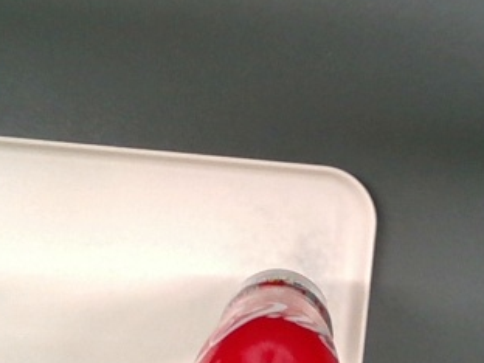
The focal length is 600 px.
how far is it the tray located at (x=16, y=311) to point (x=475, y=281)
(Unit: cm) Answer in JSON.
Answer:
{"value_cm": 29.7}
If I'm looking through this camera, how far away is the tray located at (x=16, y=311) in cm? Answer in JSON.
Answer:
{"value_cm": 39.2}
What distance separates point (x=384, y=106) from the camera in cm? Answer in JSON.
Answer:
{"value_cm": 37.7}
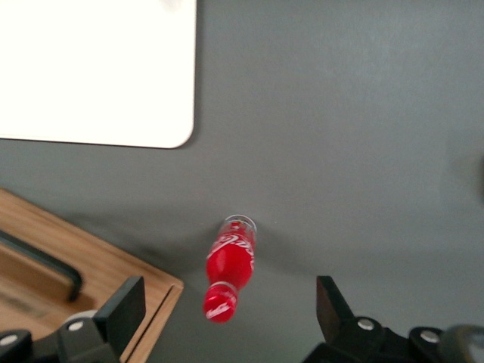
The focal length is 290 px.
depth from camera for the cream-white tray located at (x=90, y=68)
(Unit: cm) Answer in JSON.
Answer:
{"value_cm": 38.9}
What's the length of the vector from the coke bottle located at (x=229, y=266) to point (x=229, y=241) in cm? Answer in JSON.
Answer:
{"value_cm": 3.9}
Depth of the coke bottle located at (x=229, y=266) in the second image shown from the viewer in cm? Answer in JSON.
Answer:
{"value_cm": 30.0}
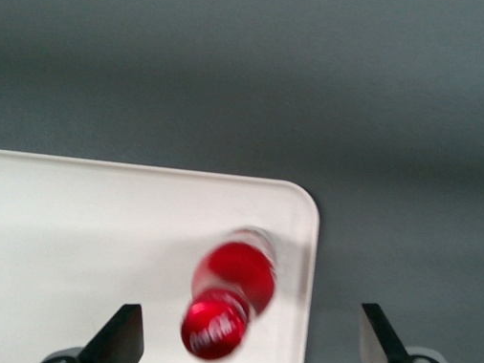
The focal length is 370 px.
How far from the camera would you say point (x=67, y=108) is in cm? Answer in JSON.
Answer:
{"value_cm": 34.7}
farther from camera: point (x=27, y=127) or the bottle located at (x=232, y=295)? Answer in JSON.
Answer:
{"value": "point (x=27, y=127)"}
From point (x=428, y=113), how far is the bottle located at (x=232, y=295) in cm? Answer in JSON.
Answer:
{"value_cm": 26.7}
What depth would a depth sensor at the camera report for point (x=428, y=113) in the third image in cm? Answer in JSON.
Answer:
{"value_cm": 32.6}
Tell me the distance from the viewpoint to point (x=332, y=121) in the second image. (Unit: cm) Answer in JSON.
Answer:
{"value_cm": 39.0}
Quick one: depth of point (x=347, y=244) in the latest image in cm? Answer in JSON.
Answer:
{"value_cm": 32.8}
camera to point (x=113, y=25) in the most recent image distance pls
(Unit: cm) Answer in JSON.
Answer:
{"value_cm": 34.6}
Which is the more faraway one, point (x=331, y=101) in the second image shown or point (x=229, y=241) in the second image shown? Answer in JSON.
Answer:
{"value": "point (x=331, y=101) in the second image shown"}
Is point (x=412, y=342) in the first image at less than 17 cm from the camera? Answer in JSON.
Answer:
{"value": false}
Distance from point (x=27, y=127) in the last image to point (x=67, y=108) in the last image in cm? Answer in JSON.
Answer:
{"value_cm": 4.0}
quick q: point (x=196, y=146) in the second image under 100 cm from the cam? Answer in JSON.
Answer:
{"value": true}
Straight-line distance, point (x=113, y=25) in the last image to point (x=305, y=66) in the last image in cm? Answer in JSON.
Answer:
{"value_cm": 18.0}
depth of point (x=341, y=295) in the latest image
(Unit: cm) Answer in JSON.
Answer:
{"value_cm": 32.8}
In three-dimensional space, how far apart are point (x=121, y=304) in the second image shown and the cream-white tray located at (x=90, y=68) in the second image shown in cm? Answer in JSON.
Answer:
{"value_cm": 37.4}
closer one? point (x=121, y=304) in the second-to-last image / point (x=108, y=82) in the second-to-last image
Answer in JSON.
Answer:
{"value": "point (x=121, y=304) in the second-to-last image"}
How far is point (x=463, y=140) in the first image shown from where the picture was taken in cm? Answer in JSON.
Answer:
{"value_cm": 37.3}
